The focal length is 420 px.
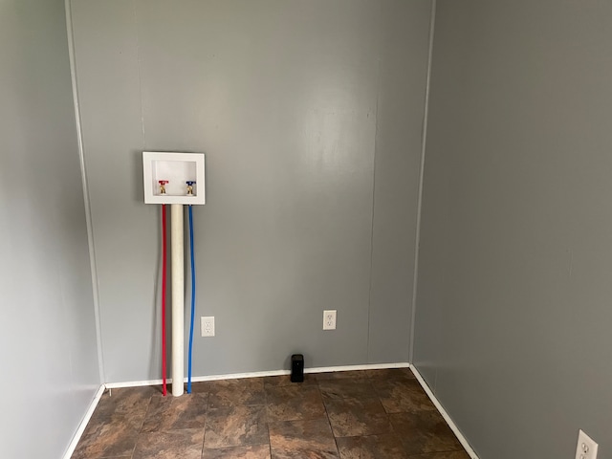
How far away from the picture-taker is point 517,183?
1507 millimetres

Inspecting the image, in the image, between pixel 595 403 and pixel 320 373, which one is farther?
pixel 320 373

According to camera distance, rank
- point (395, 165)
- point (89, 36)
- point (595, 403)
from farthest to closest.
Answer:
point (395, 165), point (89, 36), point (595, 403)

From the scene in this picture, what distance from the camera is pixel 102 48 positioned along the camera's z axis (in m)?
1.98

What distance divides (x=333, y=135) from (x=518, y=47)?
97 centimetres

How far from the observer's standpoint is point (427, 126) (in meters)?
2.26

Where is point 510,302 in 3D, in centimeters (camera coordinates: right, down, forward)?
(75, 27, 155)

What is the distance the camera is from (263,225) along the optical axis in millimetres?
2256

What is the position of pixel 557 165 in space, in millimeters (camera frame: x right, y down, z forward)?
(780, -197, 1307)

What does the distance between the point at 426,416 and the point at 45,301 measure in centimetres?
179

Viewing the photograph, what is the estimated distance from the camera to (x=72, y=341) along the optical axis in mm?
1886

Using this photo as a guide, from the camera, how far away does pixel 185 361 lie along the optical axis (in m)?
2.33

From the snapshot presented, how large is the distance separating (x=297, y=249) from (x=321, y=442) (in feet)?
3.13

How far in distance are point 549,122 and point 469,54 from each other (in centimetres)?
65

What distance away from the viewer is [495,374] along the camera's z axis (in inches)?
65.4

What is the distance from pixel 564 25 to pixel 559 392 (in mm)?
1126

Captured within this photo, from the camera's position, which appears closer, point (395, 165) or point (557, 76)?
point (557, 76)

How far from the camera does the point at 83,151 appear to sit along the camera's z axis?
80.6 inches

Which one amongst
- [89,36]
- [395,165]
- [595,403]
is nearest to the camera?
[595,403]

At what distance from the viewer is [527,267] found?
57.4 inches

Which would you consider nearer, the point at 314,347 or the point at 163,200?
the point at 163,200

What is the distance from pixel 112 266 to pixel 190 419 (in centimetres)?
86

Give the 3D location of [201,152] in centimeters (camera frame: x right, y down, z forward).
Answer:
(-53, -39, 213)
